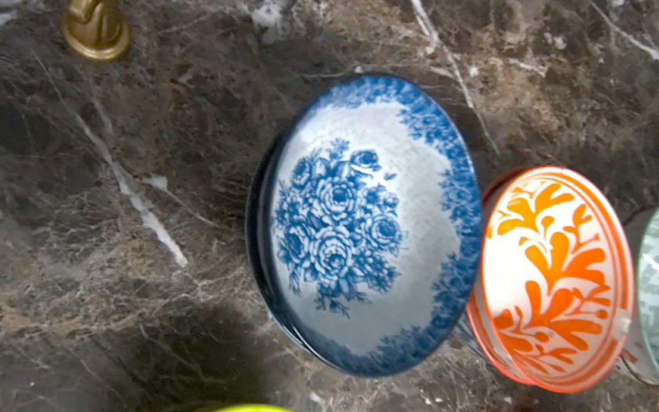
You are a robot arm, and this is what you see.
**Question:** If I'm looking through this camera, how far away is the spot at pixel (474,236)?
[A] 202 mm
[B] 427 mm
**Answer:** [A] 202 mm

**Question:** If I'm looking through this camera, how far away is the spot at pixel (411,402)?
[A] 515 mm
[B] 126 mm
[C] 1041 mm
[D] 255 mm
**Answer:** [D] 255 mm

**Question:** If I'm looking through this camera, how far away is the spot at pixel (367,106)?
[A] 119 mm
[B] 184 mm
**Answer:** [B] 184 mm

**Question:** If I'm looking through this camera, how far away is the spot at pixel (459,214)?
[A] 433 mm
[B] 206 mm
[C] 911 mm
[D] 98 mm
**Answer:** [B] 206 mm

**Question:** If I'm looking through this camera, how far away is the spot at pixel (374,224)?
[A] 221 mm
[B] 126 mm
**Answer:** [A] 221 mm

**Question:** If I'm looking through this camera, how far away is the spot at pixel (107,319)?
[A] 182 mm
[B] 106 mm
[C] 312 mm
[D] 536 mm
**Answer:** [A] 182 mm

